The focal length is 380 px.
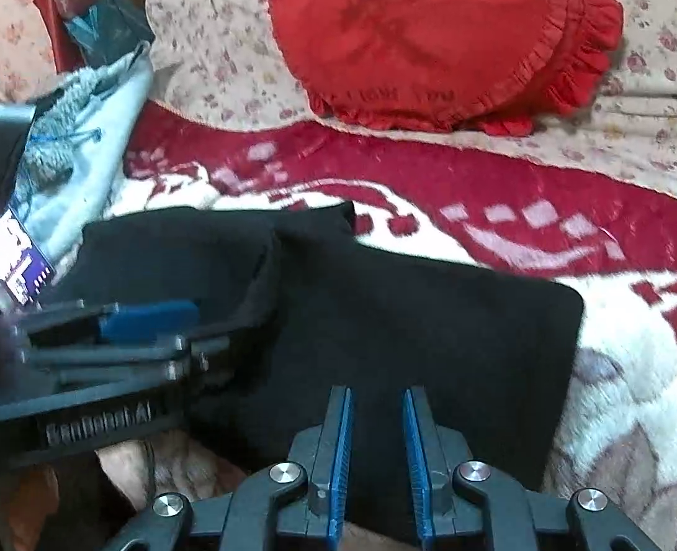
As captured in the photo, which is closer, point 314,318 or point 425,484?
point 425,484

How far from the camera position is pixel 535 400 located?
12.7cm

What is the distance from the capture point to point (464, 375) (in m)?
0.142

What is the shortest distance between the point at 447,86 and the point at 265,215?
25.0 centimetres

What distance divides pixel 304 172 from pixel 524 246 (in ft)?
0.657

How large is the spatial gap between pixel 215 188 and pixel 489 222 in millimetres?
240

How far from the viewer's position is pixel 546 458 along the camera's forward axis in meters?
0.116

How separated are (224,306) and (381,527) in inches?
6.00

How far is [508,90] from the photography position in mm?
335

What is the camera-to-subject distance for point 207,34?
626 mm

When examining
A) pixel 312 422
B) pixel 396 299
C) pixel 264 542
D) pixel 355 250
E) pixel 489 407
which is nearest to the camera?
pixel 264 542

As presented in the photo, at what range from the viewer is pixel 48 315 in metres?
0.146

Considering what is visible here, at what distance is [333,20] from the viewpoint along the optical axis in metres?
0.372

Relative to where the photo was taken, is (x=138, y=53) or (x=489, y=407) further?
(x=138, y=53)

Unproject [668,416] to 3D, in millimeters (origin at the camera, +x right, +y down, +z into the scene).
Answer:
(155, 65, 122)

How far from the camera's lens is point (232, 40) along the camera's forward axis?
594mm

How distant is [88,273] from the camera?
0.291 meters

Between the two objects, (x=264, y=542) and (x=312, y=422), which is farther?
(x=312, y=422)

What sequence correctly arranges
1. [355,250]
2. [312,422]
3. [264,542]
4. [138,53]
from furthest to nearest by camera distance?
[138,53], [355,250], [312,422], [264,542]

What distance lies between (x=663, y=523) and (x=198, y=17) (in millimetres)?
952

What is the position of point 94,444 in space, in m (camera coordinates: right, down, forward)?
(-0.070, 0.046, 0.085)

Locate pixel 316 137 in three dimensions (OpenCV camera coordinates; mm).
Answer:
(-24, -143, 379)

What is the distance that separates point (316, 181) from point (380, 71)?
175 millimetres
